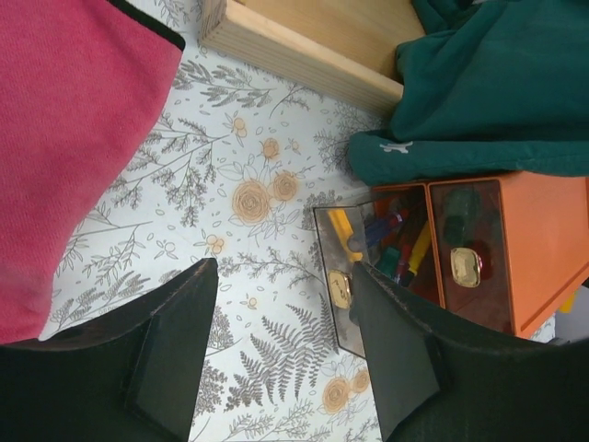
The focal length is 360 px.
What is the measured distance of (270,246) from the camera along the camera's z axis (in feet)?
1.139

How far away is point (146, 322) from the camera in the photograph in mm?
82

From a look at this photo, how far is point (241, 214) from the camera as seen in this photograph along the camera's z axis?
0.329 metres

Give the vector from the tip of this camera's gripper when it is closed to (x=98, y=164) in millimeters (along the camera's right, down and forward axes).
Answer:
(-127, -59, 94)

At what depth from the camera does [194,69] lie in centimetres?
30.1

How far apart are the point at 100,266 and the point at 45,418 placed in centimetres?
23.6

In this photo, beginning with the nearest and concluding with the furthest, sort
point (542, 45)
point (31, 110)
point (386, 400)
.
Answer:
point (386, 400), point (31, 110), point (542, 45)

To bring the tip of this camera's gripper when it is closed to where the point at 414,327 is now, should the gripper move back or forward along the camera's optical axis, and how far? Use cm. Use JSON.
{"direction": "back", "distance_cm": 6.9}

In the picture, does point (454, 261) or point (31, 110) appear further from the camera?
point (454, 261)

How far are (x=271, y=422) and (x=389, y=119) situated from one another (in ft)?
1.178

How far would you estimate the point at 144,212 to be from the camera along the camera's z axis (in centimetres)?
28.0

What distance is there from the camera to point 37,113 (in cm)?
23.3

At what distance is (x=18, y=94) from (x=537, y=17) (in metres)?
0.442

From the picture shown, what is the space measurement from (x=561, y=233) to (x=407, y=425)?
423 millimetres

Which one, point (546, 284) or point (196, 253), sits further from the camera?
point (546, 284)

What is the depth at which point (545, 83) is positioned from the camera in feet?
0.919

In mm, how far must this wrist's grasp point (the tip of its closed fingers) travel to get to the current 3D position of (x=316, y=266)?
235

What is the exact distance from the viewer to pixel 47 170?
0.229 meters

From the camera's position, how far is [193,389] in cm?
11.6

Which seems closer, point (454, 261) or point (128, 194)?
point (128, 194)

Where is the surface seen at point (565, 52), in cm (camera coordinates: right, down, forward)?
(21.6, -13.3, 27.7)

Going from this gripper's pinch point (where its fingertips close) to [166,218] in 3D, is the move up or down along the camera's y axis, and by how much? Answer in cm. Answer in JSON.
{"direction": "up", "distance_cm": 2.2}

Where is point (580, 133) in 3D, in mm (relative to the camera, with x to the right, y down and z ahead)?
(227, -71, 276)

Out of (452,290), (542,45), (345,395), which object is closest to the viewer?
(542,45)

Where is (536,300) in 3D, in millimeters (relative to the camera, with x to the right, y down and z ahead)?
(248, 76, 356)

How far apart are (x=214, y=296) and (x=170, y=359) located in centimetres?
5.5

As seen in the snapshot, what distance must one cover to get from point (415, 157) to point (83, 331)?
31.5 cm
